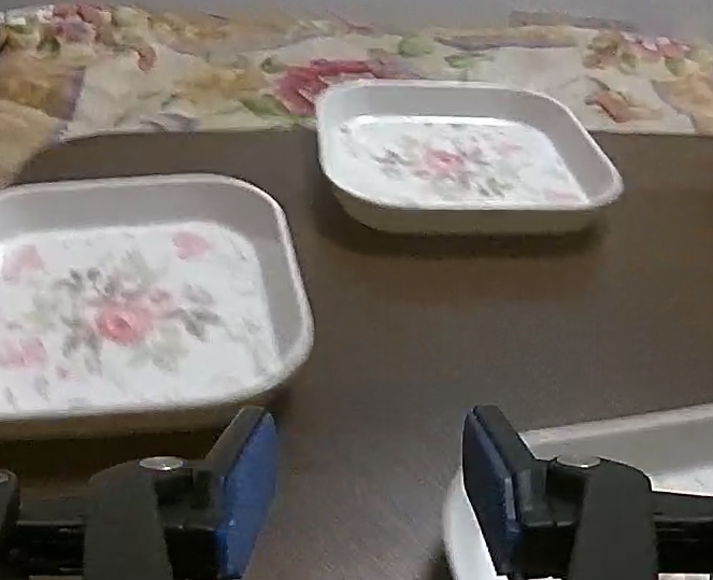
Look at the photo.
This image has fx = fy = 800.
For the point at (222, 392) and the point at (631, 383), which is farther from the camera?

the point at (631, 383)

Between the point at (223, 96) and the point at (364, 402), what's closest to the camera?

the point at (364, 402)

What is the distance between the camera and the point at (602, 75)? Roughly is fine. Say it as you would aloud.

one hundred thirty-nine centimetres

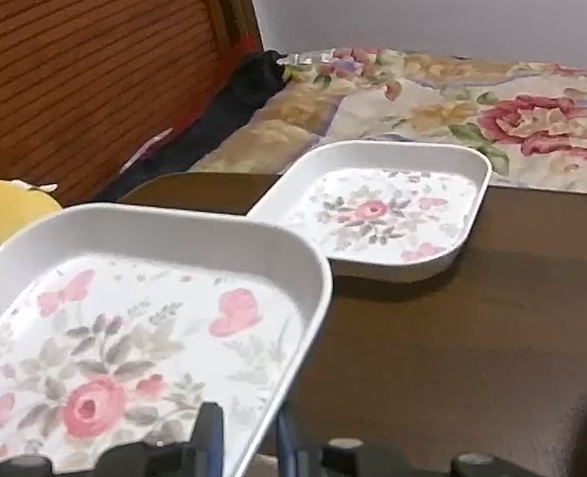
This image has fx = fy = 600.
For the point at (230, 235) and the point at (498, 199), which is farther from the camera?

the point at (498, 199)

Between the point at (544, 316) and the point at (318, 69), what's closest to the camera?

the point at (544, 316)

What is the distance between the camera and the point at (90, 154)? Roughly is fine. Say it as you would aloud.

one hundred eight centimetres

